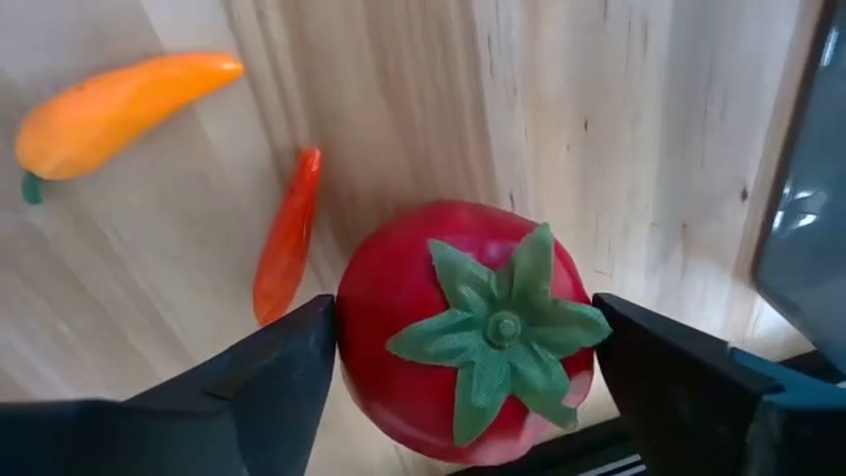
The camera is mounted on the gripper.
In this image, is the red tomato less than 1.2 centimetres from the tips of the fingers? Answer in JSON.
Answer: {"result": false}
